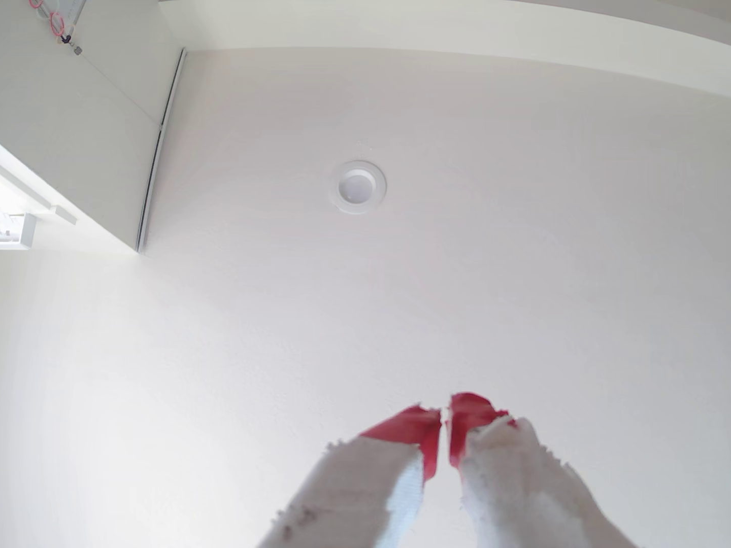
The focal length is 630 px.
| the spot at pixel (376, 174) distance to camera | 34.0 inches |
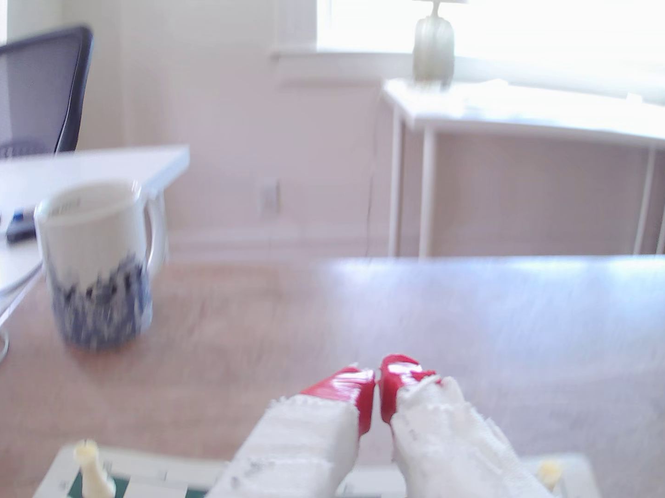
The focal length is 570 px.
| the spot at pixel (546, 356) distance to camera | 15.6 inches |
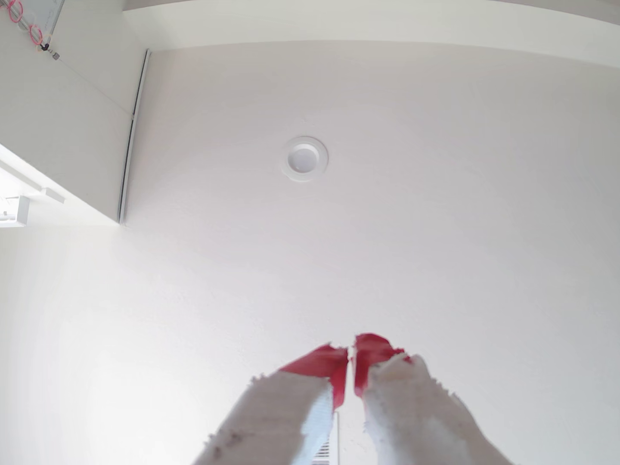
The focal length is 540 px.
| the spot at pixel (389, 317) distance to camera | 26.6 inches |
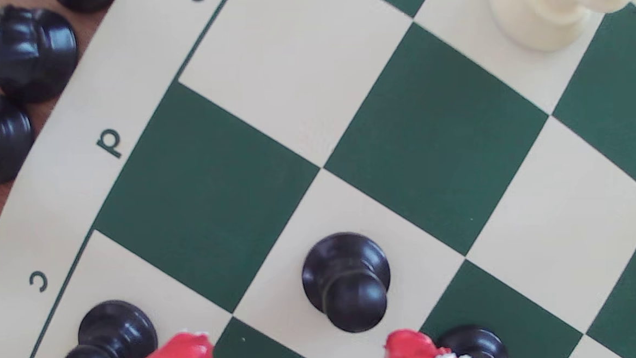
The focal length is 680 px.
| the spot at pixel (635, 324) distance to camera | 5.7 inches |
